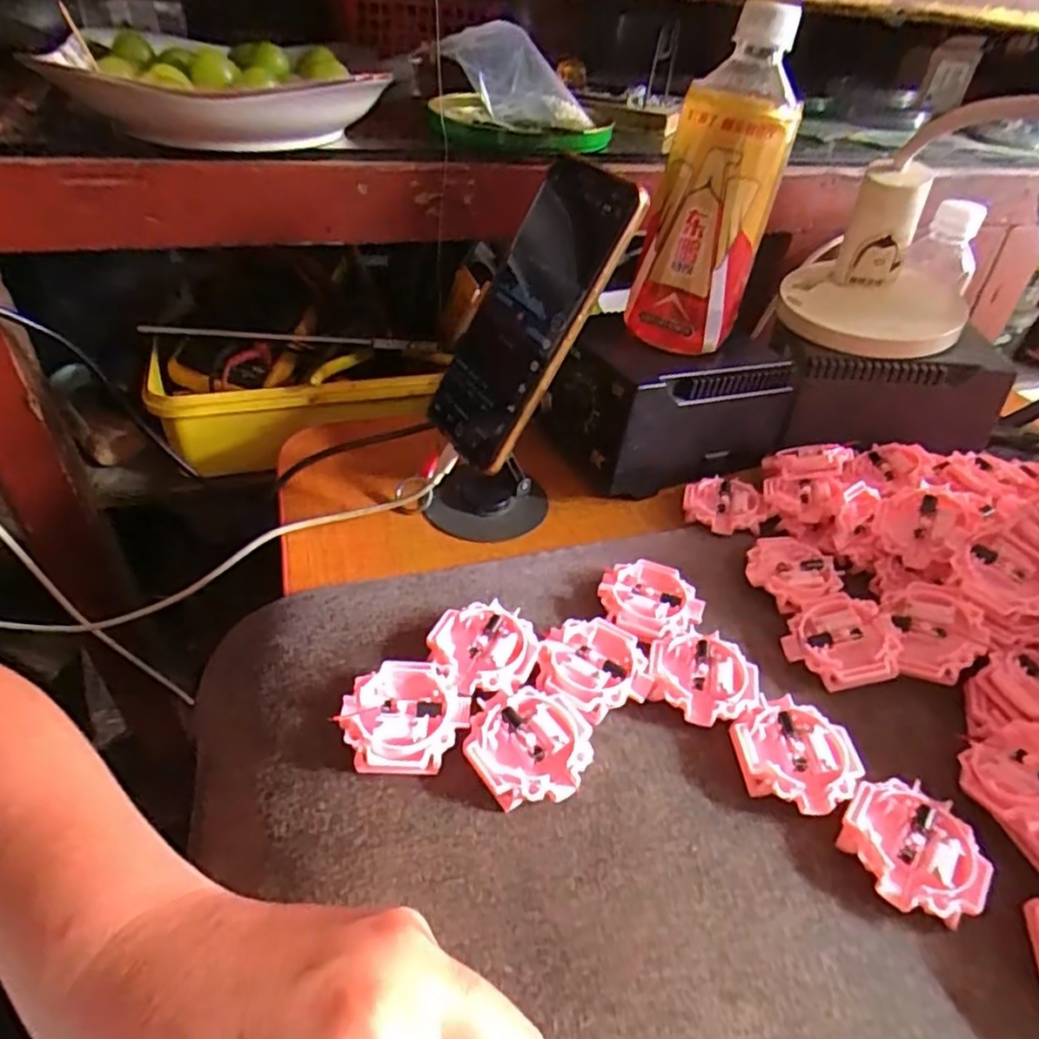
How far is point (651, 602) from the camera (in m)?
0.363
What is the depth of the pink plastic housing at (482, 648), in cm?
33.5
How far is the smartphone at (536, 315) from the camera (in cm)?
37.2
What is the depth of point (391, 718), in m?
0.294
